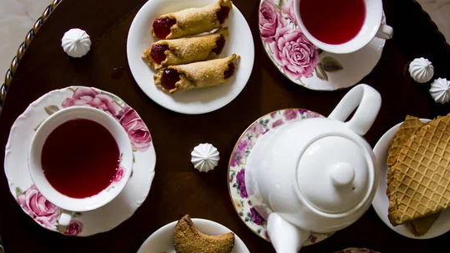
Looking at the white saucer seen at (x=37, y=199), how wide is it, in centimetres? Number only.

14.4

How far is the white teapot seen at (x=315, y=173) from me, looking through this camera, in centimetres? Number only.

66.8

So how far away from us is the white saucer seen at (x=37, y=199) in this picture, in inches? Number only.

29.5

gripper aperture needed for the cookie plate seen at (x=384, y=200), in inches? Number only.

4.5

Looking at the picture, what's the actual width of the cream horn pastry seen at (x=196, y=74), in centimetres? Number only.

2.5

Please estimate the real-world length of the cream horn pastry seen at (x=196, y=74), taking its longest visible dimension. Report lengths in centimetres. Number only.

8.3

